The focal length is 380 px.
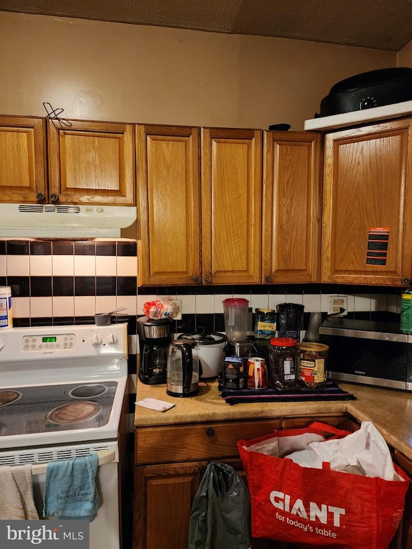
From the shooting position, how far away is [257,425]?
162 cm

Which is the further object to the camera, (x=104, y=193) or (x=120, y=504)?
(x=104, y=193)

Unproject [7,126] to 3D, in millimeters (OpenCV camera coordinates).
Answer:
(-880, -656, 1686)

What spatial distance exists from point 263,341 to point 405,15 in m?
1.85

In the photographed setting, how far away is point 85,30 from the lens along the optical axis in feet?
6.66

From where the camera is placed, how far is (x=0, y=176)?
5.56 feet

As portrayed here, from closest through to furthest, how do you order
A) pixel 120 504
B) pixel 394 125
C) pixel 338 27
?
pixel 120 504, pixel 394 125, pixel 338 27

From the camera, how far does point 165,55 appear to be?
2.11 m

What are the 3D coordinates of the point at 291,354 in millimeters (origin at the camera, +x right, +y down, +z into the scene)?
(399, 373, 1778)

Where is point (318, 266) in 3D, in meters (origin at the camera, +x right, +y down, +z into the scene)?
(0.59, -0.04, 2.00)

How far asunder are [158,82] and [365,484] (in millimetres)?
2107

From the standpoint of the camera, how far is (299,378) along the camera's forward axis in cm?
184

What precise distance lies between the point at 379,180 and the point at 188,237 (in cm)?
95

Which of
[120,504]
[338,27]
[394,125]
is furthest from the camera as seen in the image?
[338,27]

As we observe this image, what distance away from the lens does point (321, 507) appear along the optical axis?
1.28 meters

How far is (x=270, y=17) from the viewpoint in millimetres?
2014

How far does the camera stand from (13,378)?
1.88 m

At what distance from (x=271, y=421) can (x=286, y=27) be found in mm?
2063

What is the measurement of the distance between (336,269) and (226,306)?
606 mm

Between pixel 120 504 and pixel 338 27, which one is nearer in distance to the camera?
pixel 120 504

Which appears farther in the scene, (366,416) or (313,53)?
(313,53)

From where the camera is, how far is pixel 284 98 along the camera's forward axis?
87.8 inches

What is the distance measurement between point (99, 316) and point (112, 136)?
91cm
